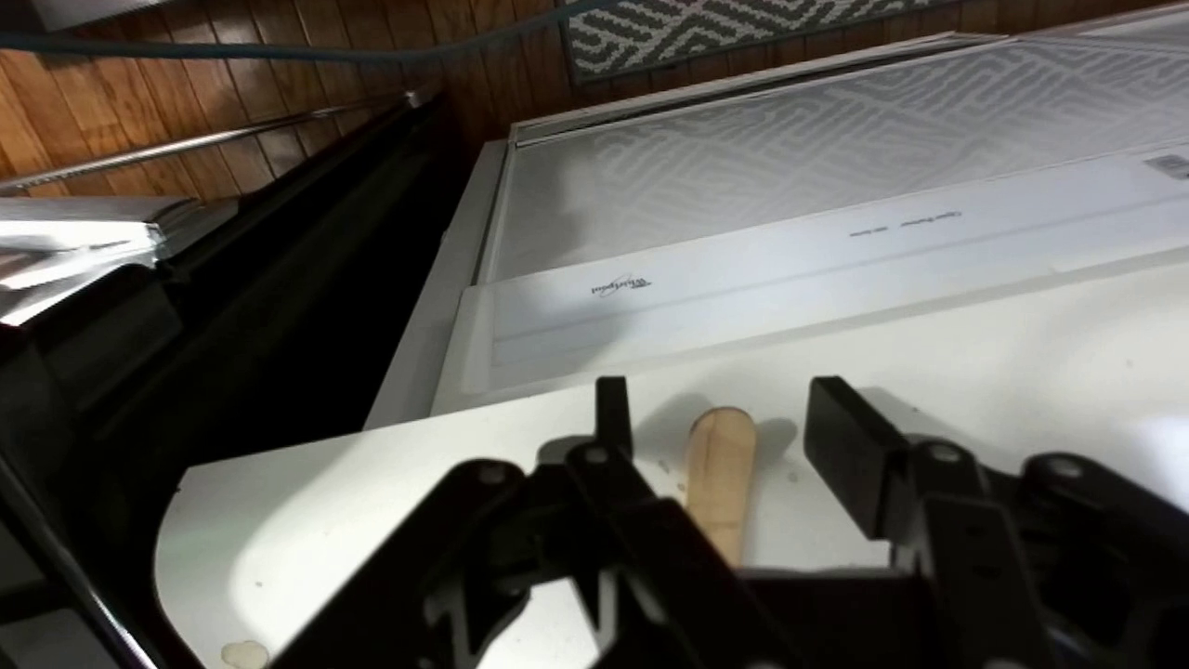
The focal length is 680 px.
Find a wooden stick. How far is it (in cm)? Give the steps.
Pixel: (720, 456)
Edges: (688, 481), (748, 489)
Size in pixels = √((748 − 688)² + (489 − 481)²) = 61 px
Real size ≈ 1.5 cm
Depth = focal length × real size / size in pixels = 680 × 1.5 / 61 = 16.7 cm
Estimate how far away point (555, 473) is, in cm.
12.8
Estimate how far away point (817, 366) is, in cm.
18.4
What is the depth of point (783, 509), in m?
0.179
